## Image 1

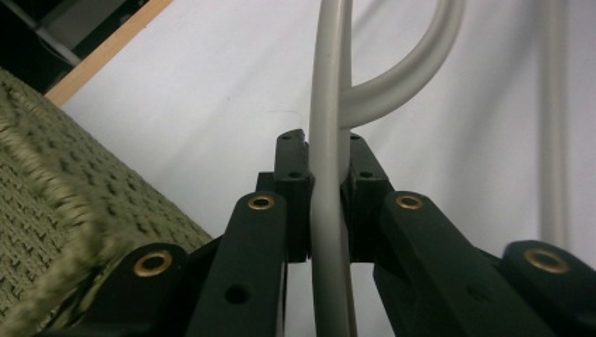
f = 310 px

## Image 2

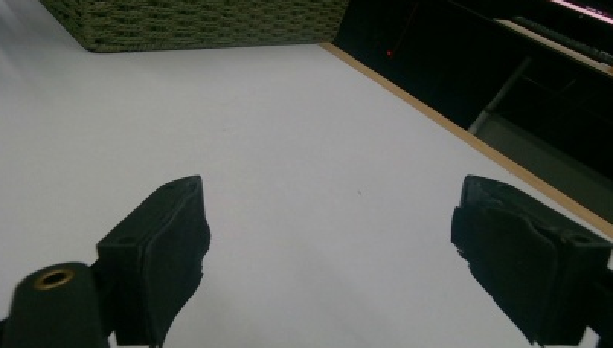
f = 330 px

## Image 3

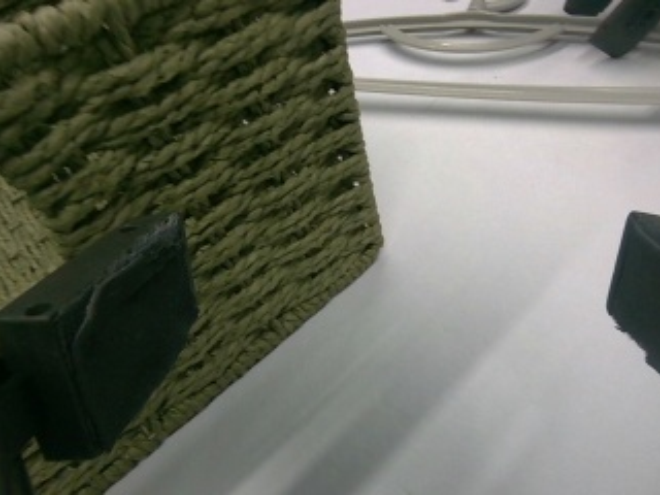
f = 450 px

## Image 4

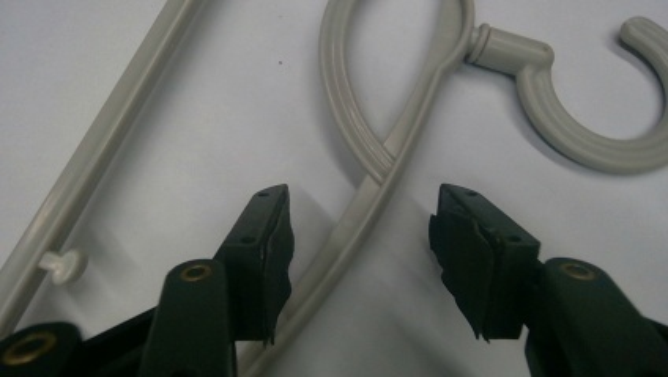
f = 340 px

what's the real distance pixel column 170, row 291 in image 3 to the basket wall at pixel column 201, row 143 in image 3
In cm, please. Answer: about 4.6 centimetres
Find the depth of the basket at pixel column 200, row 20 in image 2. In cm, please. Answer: about 35.5 centimetres
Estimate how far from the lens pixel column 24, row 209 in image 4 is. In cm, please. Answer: about 11.4 centimetres
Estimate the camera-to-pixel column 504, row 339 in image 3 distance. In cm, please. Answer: about 15.0 centimetres
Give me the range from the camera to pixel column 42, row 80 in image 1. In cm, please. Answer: about 134.6 centimetres
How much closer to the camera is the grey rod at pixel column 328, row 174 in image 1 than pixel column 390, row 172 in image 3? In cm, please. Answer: 14.0 centimetres
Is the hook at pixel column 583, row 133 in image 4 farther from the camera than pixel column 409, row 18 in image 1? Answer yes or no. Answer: no
